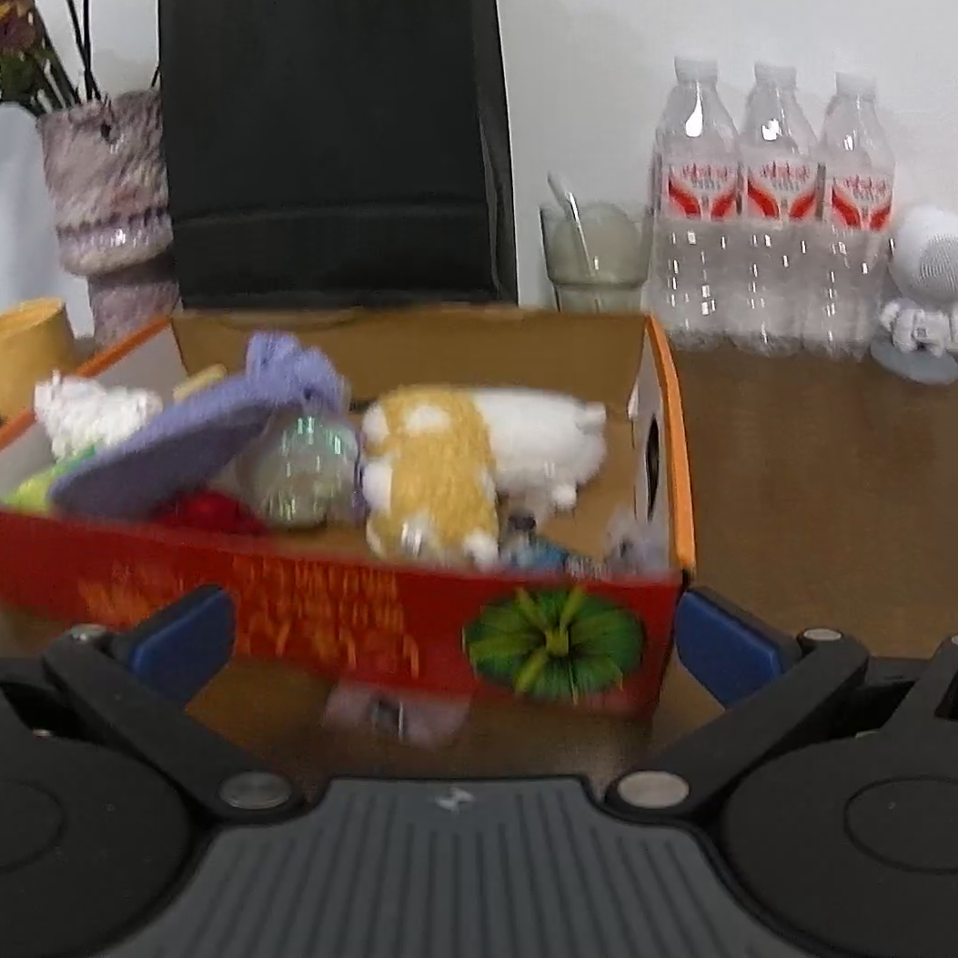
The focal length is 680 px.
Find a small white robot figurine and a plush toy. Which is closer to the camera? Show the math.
Small white robot figurine: pixel (933, 261), depth ≈ 40.6 cm
Plush toy: pixel (428, 483), depth ≈ 27.6 cm
Comparison: 27.6 < 40.6
Closer to the camera: plush toy
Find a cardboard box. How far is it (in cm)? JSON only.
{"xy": [321, 607], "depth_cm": 22.1}
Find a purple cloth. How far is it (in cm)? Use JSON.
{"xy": [185, 447], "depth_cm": 26.1}
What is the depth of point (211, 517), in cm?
27.5
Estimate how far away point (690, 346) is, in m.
0.513
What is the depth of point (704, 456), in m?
0.375
